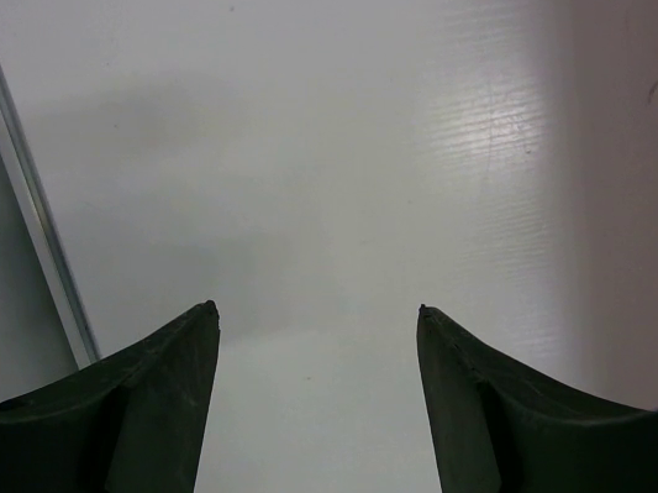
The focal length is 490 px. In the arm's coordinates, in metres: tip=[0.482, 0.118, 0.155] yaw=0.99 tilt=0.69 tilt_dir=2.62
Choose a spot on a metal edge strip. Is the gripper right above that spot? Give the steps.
Metal edge strip: at (17, 171)
Spot straight below the gripper: (340, 245)
Error right in the picture ~ -0.188 m
Error up in the picture ~ 0.044 m
Picture right, in the arm's axes = (cos(yaw), sin(yaw)) = (cos(0.99), sin(0.99)) = (0.549, 0.836)
Picture up, in the arm's axes = (-sin(yaw), cos(yaw)) = (-0.836, 0.549)
Move = error right * picture right + error up * picture up = -0.188 * (0.549, 0.836) + 0.044 * (-0.836, 0.549) = (-0.140, -0.133) m
Target = tip + move = (0.482, 0.118) + (-0.140, -0.133) = (0.342, -0.015) m
Length of the move = sqrt((-0.140)**2 + (-0.133)**2) = 0.193 m
Lined up (within 0.02 m)? 0.193 >= 0.02, so no
